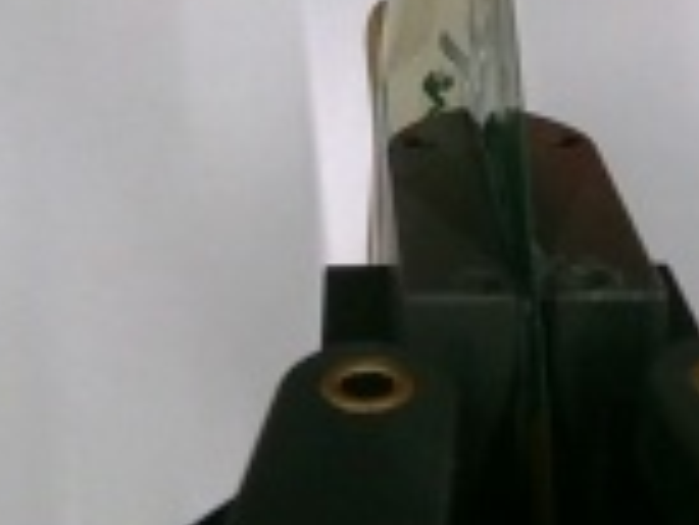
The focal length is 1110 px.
Is the spot at pixel column 696, row 410 at less than 0.03 metres from the camera? Reply YES or NO. Answer: NO.
depth of the spot at pixel column 150, row 461
Report lengths in meters. Answer: 0.283 metres.
depth from camera for the spot at pixel column 17, row 145
Report lengths in meters. Answer: 0.300 metres.
Is the distance from the camera to the spot at pixel column 589, row 308 smaller than the distance from the camera to the spot at pixel column 109, row 135? Reply YES or NO. Answer: YES.
